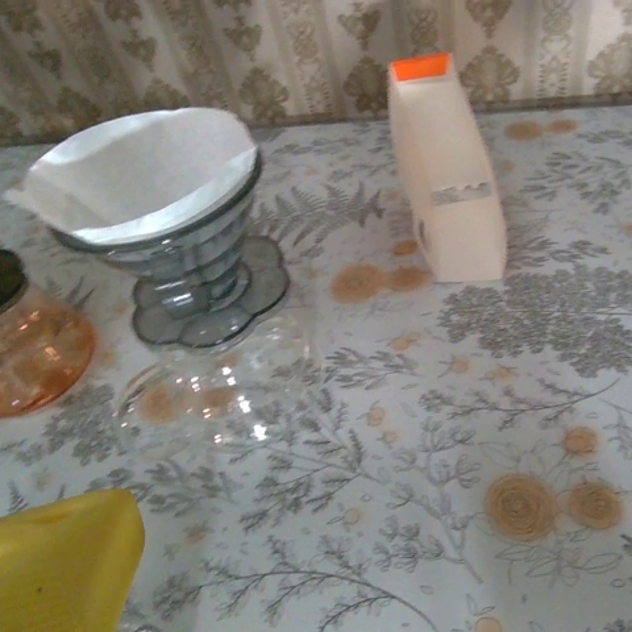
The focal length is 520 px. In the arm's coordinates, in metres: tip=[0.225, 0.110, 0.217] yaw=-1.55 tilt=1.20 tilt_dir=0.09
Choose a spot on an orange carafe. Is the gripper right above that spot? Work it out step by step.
Orange carafe: at (25, 356)
Where the gripper would land: below the picture
Gap right in the picture ~ -0.288 m
Gap up in the picture ~ 0.191 m
Picture right, in the arm's axes = (cos(yaw), sin(yaw)) = (cos(-1.55), sin(-1.55)) = (0.021, -1.000)
Picture up, in the arm's axes = (-sin(yaw), cos(yaw)) = (1.000, 0.021)
Move = gap right * picture right + gap up * picture up = -0.288 * (0.021, -1.000) + 0.191 * (1.000, 0.021) = (0.185, 0.292) m
Target = tip + move = (0.225, 0.110) + (0.185, 0.292) = (0.410, 0.402) m
Distance to move = sqrt(0.185**2 + 0.292**2) = 0.346 m
Lined up (within 0.02 m)? 0.346 >= 0.02, so no
